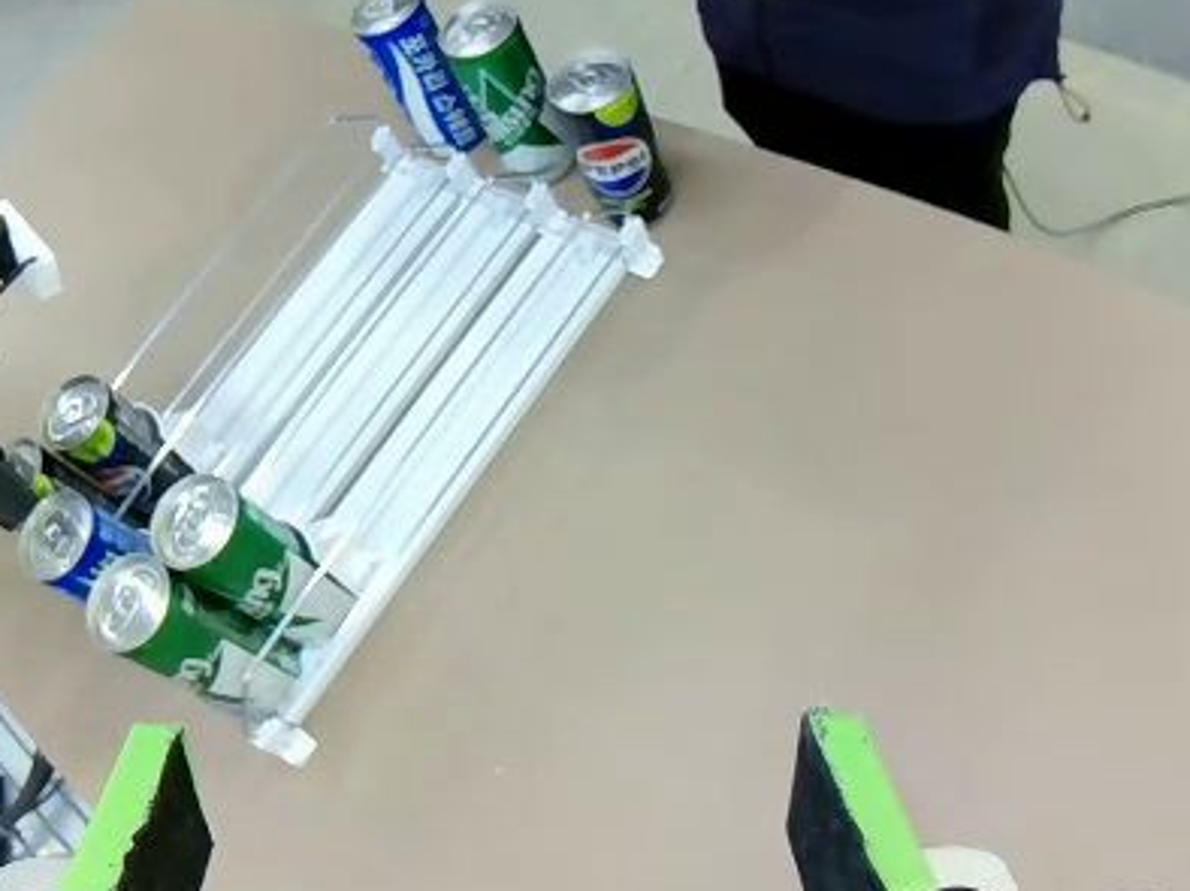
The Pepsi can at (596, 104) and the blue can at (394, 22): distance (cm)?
16.3 cm
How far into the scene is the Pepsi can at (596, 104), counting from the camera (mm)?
609 mm
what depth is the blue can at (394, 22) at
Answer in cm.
68.1 cm
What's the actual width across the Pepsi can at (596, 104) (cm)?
4.7 cm
